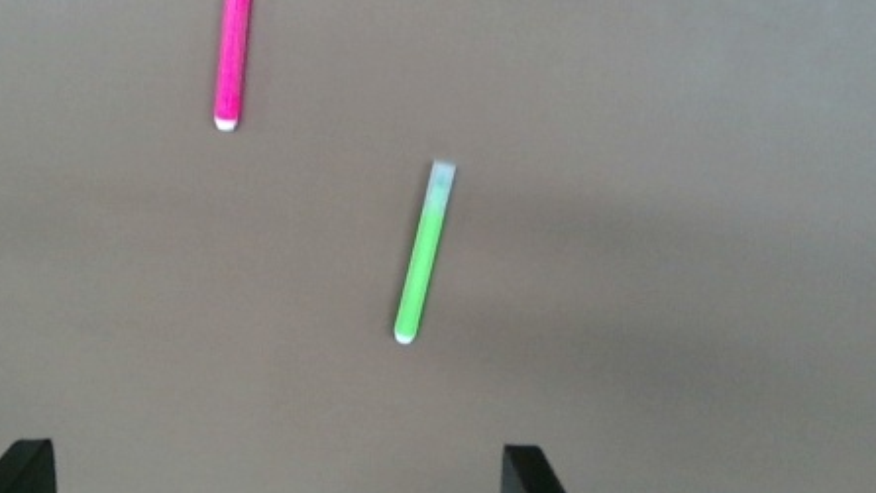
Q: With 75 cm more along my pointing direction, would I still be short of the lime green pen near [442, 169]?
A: No.
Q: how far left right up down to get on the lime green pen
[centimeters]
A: I'd say 8.7 cm right and 3.0 cm up.
